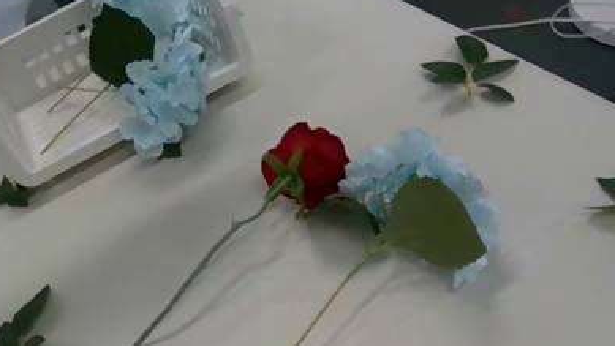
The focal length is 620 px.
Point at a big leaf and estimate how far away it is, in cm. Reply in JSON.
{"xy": [426, 217], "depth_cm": 52.7}
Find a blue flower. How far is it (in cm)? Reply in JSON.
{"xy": [378, 174], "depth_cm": 59.1}
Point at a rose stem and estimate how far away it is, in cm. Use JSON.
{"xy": [274, 191], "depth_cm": 65.9}
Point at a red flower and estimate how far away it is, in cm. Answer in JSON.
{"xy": [323, 160], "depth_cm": 63.3}
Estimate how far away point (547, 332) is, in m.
0.505
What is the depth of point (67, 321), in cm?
68.6
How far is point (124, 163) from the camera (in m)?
0.845
